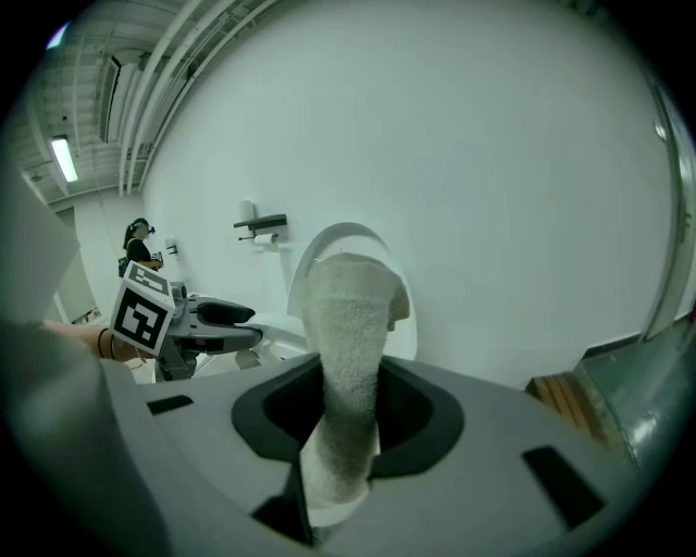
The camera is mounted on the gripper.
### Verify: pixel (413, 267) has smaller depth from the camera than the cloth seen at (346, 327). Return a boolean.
false

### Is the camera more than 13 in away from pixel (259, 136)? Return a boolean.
true

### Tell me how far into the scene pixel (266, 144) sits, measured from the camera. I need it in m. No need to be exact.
0.60 m

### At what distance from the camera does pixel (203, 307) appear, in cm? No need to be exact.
20 cm

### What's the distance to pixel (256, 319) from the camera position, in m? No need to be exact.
0.22 m

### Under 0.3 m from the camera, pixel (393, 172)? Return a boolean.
false

